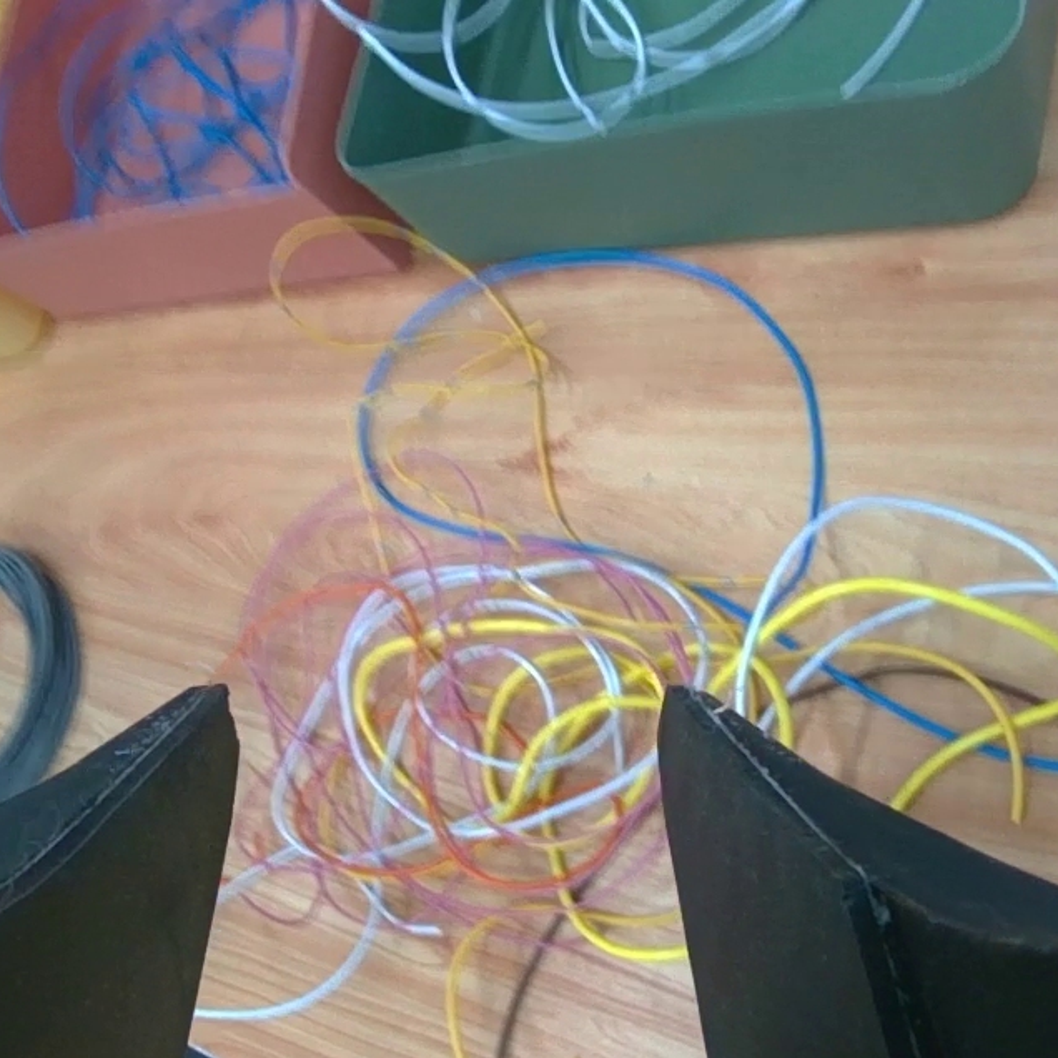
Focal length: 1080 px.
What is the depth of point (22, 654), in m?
0.435
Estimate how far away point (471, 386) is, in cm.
34.5
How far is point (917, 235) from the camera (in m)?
0.279
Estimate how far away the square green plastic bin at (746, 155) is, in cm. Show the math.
Real size ≈ 18.6 cm
Edges: (340, 156), (1046, 98)
Apparent size = sqrt((1046 - 340)^2 + (156 - 98)^2) = 708 px
Distance from the camera = focal length * real size / apparent size = 1080 * 18.6 / 708 = 28.4 cm
